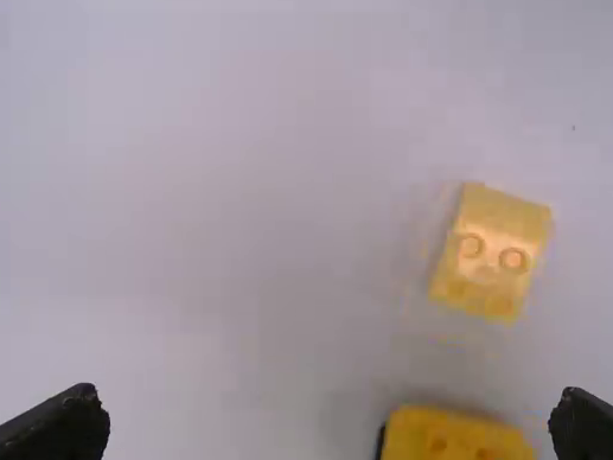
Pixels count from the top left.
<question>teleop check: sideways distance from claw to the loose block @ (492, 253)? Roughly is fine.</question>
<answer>5 cm to the right</answer>
